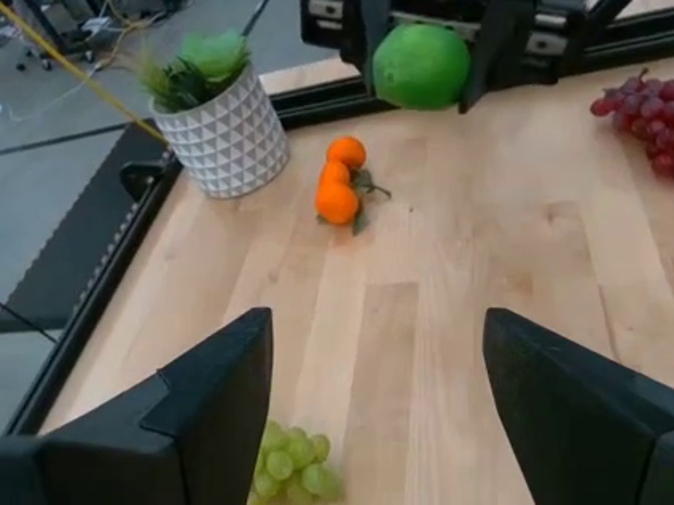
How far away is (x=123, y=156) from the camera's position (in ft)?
9.206

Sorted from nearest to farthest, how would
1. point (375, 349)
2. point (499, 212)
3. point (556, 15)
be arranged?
point (556, 15), point (375, 349), point (499, 212)

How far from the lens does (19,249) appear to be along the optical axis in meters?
2.501

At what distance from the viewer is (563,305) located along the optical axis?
39.6 centimetres

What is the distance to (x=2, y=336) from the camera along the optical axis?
6.793 feet

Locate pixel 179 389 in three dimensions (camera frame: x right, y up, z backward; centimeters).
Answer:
(-2.1, -1.9, -7.0)

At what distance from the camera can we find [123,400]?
2.65 inches

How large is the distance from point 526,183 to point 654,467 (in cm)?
46.9

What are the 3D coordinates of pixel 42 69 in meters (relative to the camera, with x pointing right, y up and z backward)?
(-2.617, 1.626, -4.502)

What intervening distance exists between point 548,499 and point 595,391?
0.96 inches

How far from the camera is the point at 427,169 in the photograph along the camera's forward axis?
21.90 inches

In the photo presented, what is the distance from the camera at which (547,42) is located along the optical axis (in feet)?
1.076

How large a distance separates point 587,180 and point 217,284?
374 mm

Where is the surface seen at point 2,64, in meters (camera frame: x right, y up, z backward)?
(-3.327, 1.869, -5.031)

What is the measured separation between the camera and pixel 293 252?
1.751ft

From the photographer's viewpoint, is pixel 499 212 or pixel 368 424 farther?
pixel 499 212

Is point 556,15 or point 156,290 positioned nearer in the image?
point 556,15

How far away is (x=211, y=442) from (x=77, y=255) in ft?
8.106

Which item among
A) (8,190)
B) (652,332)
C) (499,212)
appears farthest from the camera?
(8,190)

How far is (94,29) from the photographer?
427.2cm

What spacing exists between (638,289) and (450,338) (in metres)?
0.144

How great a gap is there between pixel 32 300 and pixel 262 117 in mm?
1968

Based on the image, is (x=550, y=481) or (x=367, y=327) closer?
(x=550, y=481)
